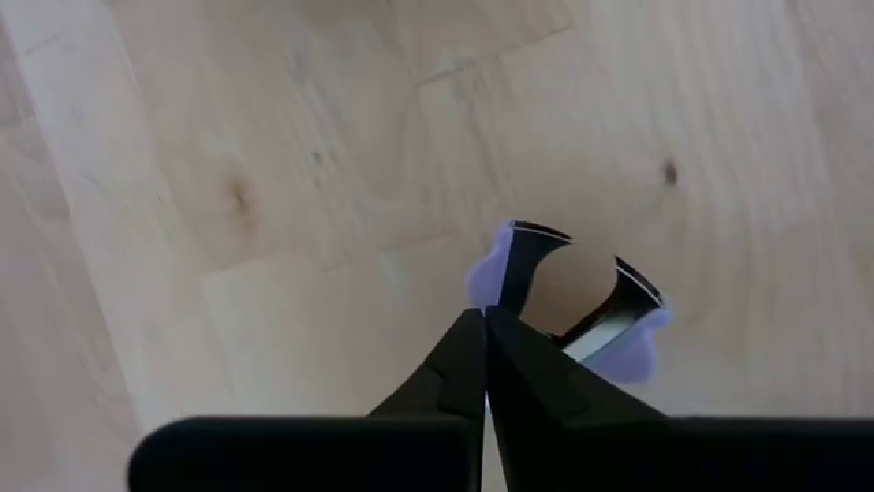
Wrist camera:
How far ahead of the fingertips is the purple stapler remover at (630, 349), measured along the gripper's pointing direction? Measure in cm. 0.9
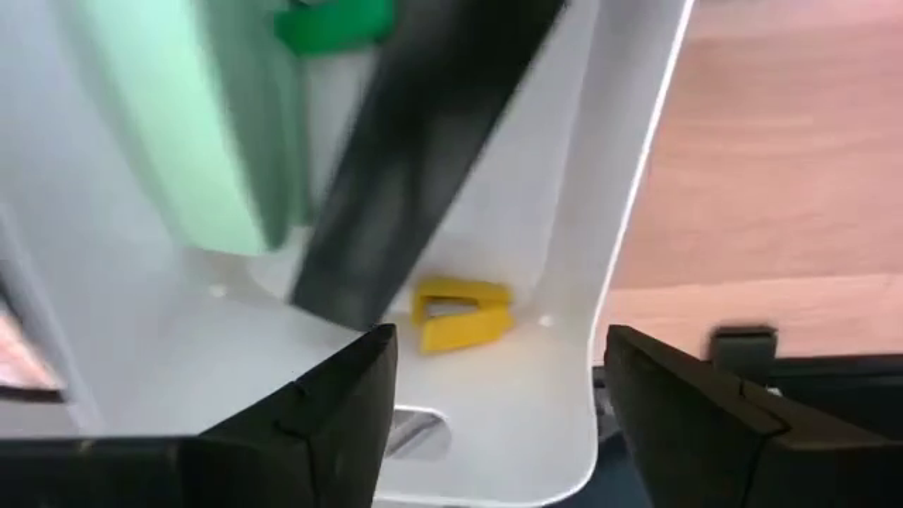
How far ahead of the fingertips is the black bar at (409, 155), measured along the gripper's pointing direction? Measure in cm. 2.6
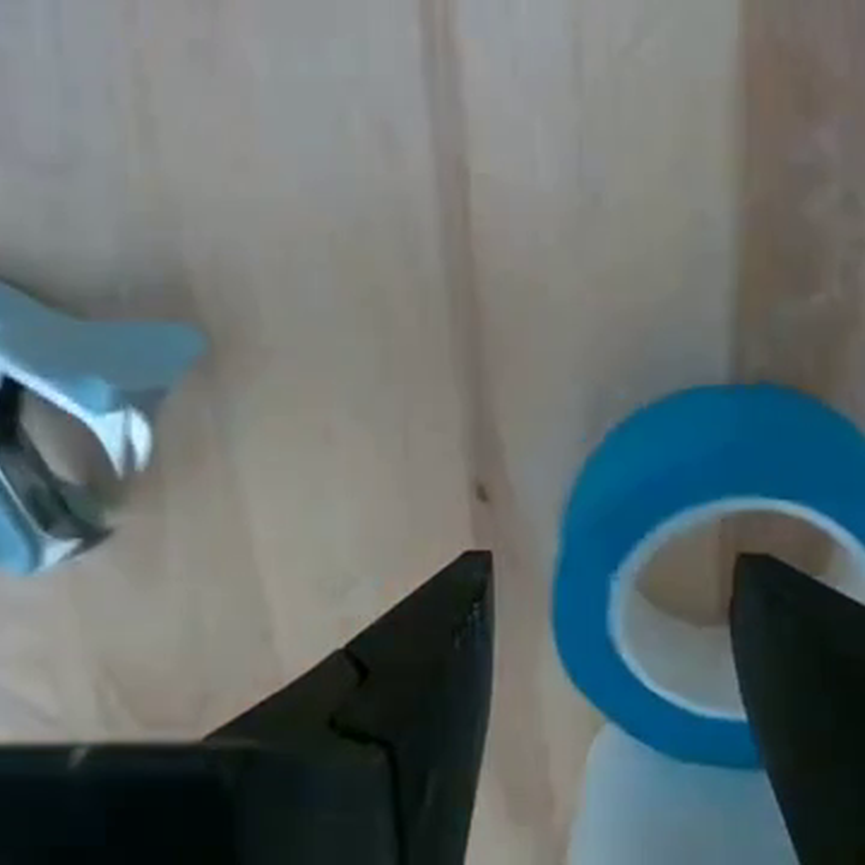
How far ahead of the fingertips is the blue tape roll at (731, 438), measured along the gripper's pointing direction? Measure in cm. 1.8
